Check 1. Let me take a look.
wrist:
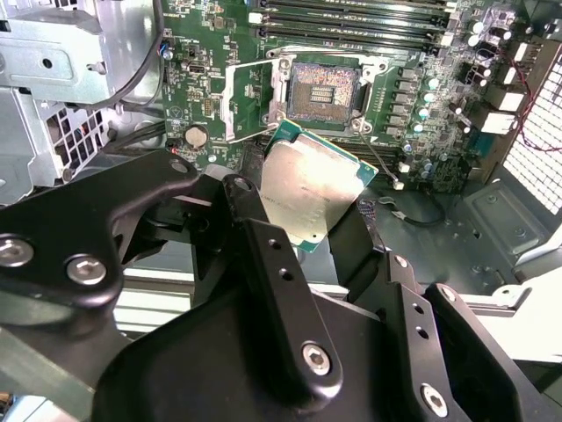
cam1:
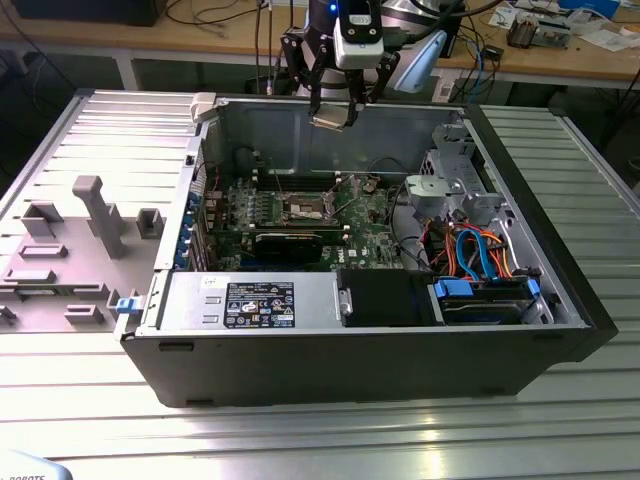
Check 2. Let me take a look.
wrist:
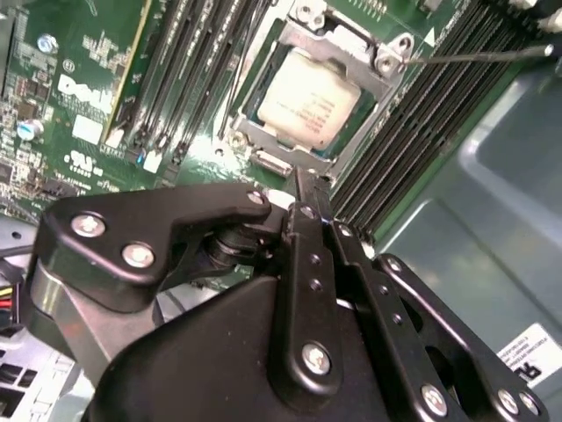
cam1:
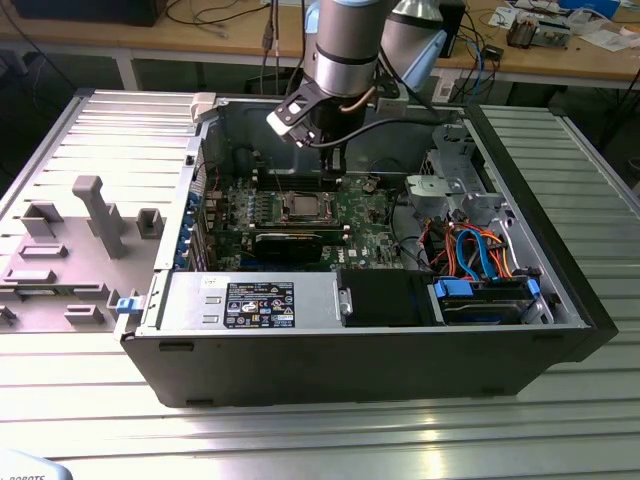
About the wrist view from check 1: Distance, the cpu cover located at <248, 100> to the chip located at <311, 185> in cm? Approximately 19.4cm.
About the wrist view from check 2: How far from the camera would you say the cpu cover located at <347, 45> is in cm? It's about 16.3cm away.
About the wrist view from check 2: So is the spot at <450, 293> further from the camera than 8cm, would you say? Yes
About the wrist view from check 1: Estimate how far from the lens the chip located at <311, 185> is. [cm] 14.6cm from the camera.
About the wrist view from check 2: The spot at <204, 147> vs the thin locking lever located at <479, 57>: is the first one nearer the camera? No
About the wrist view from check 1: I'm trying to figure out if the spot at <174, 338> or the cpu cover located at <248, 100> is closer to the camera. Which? The spot at <174, 338> is nearer the lens.
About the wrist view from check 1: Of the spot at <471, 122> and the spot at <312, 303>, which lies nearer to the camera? Looks like the spot at <312, 303>.
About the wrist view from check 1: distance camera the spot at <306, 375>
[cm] 6.0cm.
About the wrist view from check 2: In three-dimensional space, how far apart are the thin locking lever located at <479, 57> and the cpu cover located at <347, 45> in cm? I get 5.9cm.
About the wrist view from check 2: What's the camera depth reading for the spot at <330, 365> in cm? Maybe 6.4cm.
